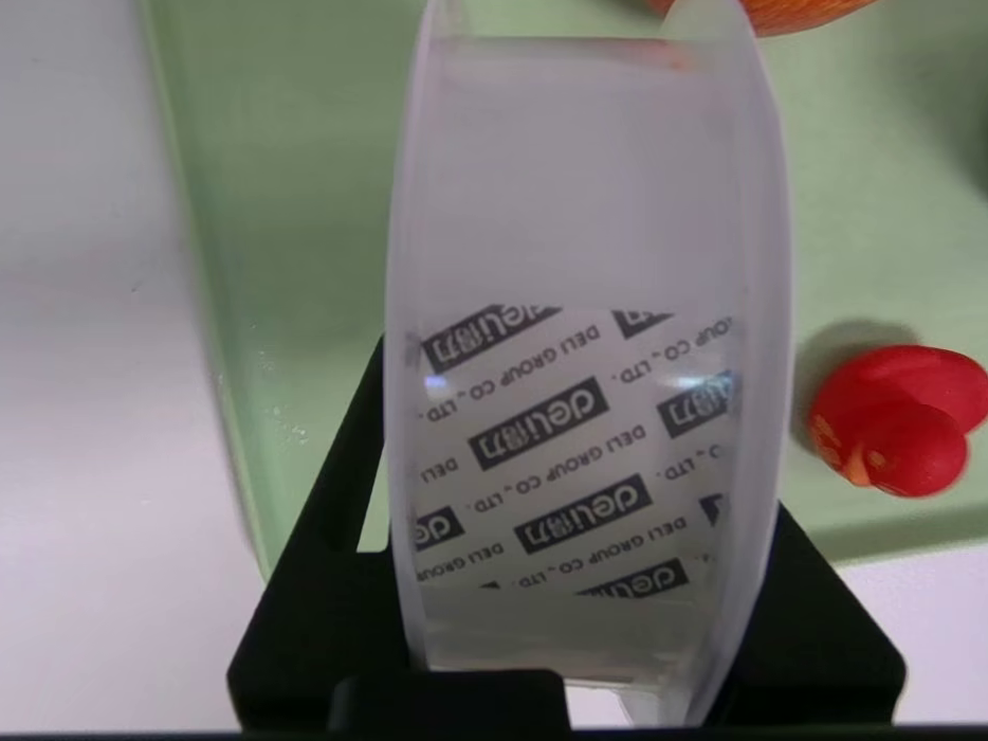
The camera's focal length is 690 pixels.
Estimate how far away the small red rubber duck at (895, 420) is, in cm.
20.7
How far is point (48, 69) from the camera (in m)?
0.179
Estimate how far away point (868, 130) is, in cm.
20.0
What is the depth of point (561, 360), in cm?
7.0
